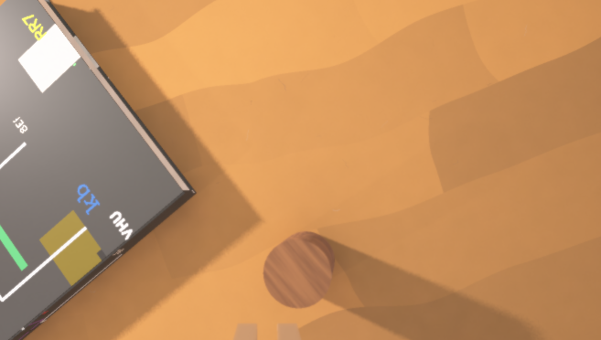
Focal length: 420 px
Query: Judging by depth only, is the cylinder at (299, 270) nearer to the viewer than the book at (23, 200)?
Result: yes
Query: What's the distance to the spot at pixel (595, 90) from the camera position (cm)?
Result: 21.4 centimeters
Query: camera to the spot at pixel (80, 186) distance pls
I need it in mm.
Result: 223 millimeters
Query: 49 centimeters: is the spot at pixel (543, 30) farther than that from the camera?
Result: no
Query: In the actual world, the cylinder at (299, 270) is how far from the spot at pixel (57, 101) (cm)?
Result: 16.4 centimeters
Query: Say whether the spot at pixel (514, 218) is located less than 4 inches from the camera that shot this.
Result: no
